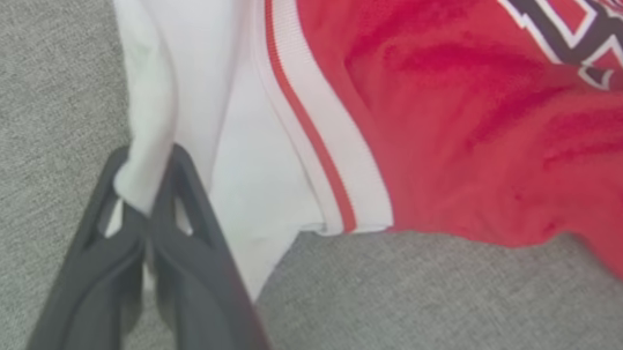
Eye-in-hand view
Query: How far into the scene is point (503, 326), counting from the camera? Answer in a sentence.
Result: I'd estimate 7.7 inches.
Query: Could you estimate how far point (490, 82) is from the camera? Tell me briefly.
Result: 7.7 inches.
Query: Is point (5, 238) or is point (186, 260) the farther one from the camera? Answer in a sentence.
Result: It's point (5, 238).
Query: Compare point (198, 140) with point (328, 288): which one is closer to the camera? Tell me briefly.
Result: point (198, 140)
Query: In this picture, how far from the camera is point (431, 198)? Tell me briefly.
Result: 7.2 inches or so.
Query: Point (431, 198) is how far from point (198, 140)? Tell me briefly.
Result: Around 3.8 inches.
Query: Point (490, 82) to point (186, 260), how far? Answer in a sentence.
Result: That's roughly 5.7 inches.
